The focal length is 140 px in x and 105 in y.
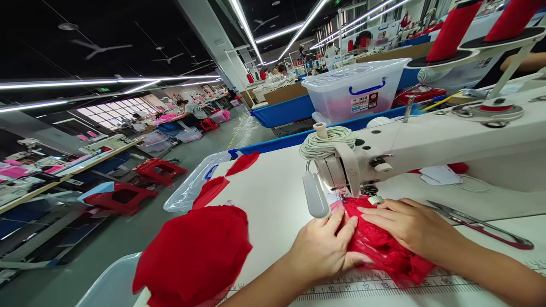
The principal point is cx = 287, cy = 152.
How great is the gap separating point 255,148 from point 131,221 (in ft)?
8.715

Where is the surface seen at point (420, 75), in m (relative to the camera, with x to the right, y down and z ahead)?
(1.183, -0.910, 1.209)

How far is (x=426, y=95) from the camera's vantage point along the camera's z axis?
1396 millimetres

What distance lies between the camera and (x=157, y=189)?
2336mm

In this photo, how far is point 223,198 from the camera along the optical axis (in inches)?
17.26

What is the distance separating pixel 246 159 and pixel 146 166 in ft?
9.286

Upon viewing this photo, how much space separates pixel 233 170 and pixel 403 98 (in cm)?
212.3

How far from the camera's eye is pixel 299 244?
9.00 inches

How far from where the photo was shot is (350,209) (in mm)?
298

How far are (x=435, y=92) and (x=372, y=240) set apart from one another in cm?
208.5

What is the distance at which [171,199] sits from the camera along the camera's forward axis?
711 mm

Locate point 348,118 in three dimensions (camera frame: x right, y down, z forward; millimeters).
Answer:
(357, -266, 798)

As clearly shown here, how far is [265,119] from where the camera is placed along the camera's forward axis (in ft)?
5.216

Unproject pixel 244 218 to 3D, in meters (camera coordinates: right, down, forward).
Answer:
(-0.109, 0.218, 0.339)

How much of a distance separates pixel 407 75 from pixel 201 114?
5.379 m

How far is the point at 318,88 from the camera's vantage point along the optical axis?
0.668 m

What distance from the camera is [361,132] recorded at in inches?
7.63
